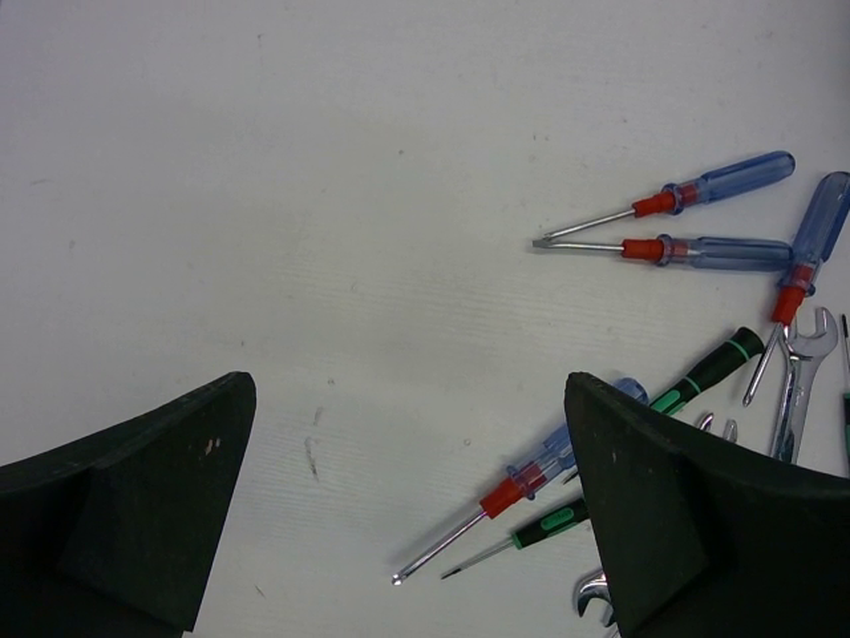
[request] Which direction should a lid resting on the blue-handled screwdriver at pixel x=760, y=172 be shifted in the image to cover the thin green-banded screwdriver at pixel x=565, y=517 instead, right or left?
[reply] left
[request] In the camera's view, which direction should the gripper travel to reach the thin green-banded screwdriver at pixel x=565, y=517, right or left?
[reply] right
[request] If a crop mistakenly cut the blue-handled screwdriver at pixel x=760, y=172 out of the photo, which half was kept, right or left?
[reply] left
